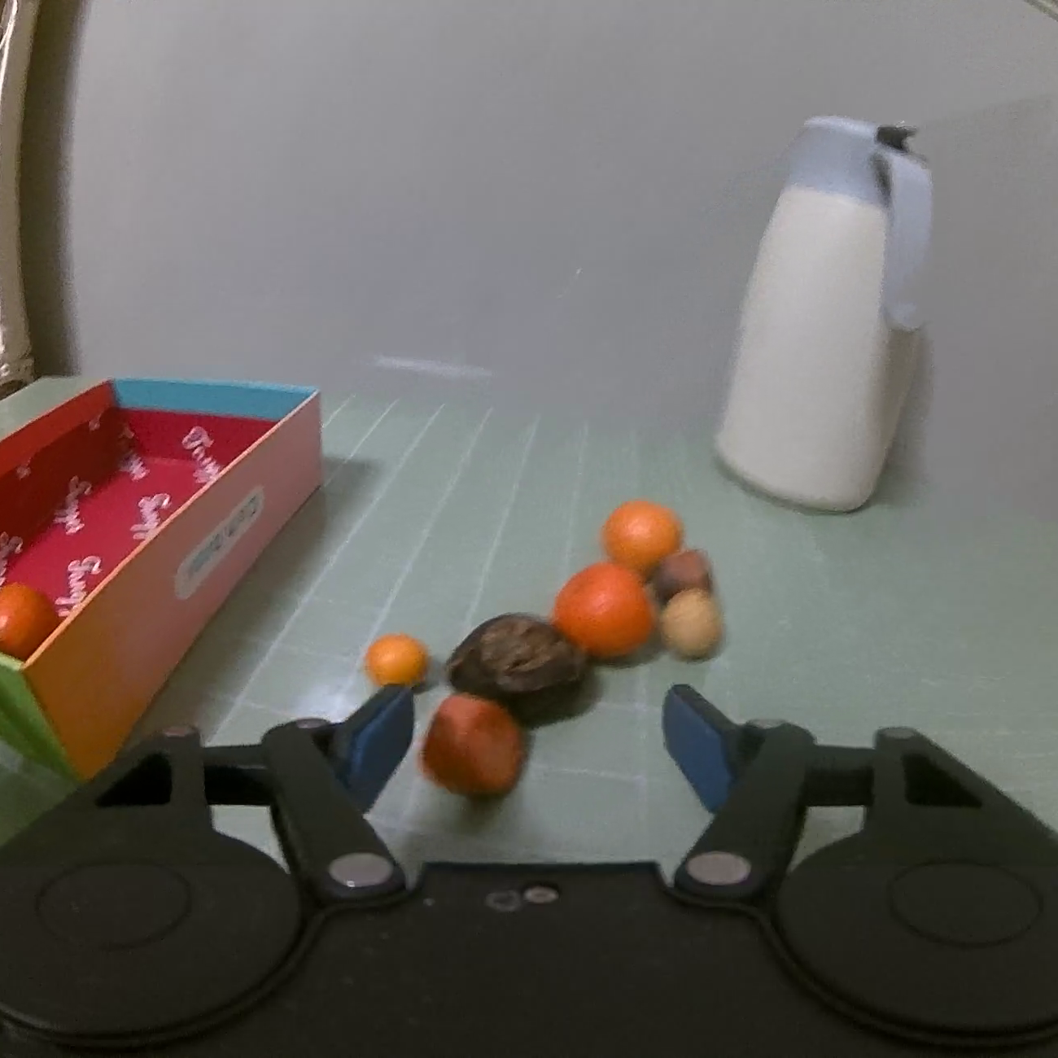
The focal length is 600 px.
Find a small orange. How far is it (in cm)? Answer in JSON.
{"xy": [604, 611], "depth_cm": 22.0}
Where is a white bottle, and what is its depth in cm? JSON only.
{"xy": [830, 321], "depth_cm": 31.3}
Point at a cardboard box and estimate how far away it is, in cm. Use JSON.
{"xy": [133, 501], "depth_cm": 29.1}
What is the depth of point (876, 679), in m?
0.24
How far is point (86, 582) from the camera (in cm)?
22.7
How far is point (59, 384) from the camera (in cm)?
46.0
